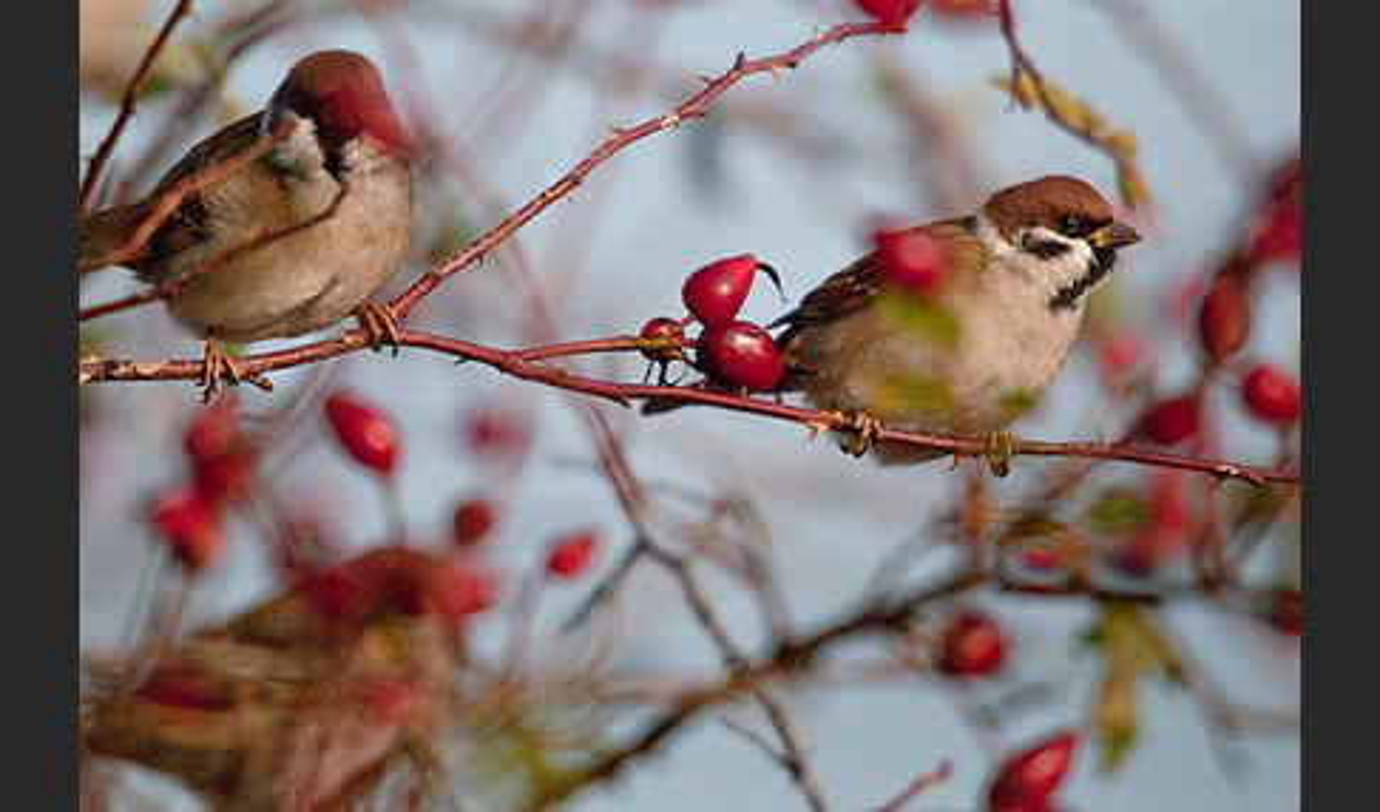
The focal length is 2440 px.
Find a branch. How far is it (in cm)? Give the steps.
Location: (626, 143)
Edge pixels: (393, 302), (875, 24)
Size in the image = √((875 - 393)² + (302 - 24)²) = 556 px
Actual size ≈ 11.2 cm
Depth = focal length · actual size / size in the image = 2440 · 11.2 / 556 = 49.2 cm
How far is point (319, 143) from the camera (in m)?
0.569
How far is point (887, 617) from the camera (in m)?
0.614
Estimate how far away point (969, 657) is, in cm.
63.4
